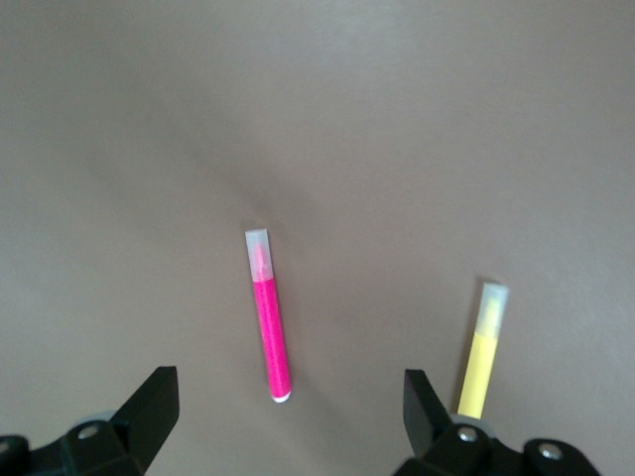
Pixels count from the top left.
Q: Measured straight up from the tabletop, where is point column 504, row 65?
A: 0.0 cm
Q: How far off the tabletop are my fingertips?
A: 11.7 cm
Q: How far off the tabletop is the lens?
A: 26.2 cm
